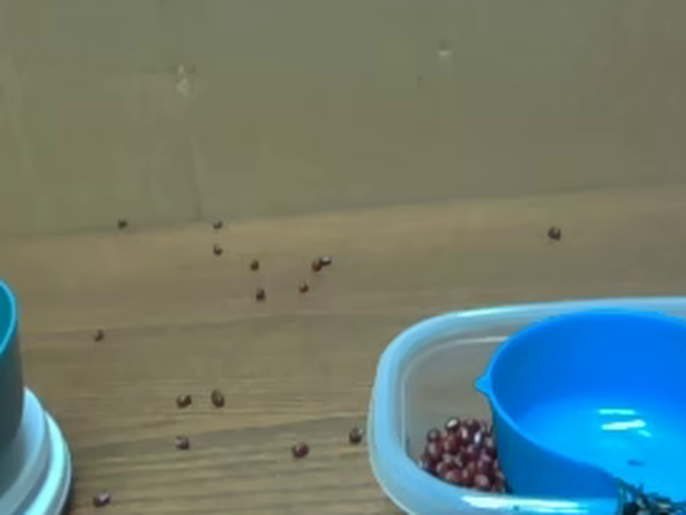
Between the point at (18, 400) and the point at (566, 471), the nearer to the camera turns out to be the point at (566, 471).
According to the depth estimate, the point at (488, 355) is thirty-four centimetres from the camera.
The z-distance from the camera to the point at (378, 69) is fifty-nine centimetres.
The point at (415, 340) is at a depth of thirty-three centimetres.
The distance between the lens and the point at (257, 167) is sixty-three centimetres.
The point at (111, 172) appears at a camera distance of sixty-four centimetres.
